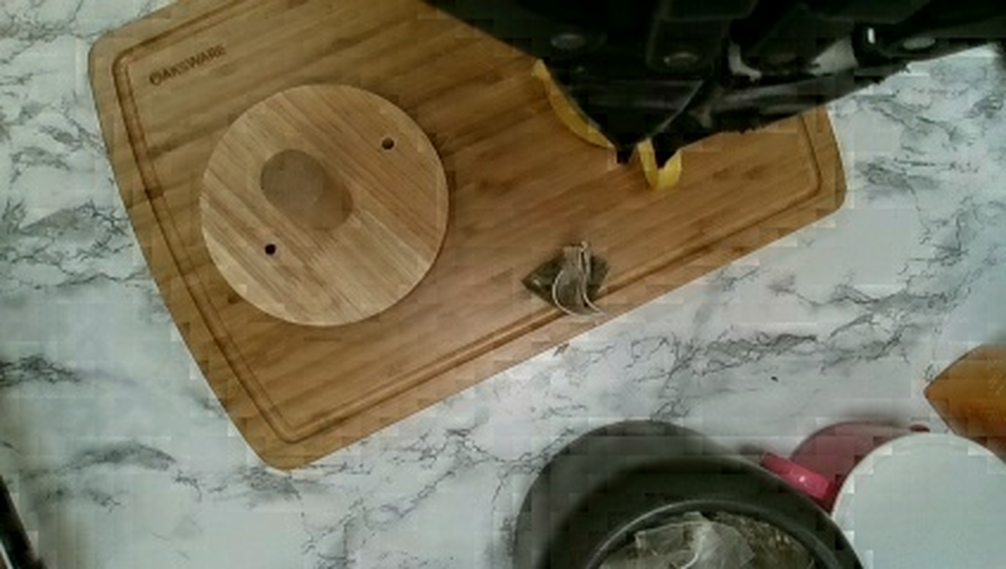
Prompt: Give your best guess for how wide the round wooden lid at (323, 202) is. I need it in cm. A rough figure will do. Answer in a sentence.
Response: The round wooden lid at (323, 202) has a width of 14 centimeters.

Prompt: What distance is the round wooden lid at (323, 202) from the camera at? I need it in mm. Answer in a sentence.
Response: From the lens, the round wooden lid at (323, 202) is about 374 millimeters away.

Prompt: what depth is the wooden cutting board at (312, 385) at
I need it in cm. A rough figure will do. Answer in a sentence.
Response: The depth of the wooden cutting board at (312, 385) is 44 centimeters.

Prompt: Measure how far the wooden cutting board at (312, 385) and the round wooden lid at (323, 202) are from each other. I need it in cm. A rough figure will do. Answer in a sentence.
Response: Measured point to point, the wooden cutting board at (312, 385) and the round wooden lid at (323, 202) are 13 centimeters apart.

